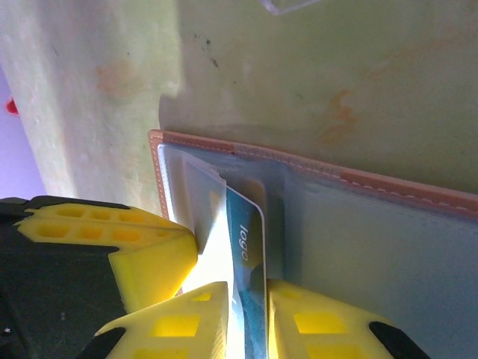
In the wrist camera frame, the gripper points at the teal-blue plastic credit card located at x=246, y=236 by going up.
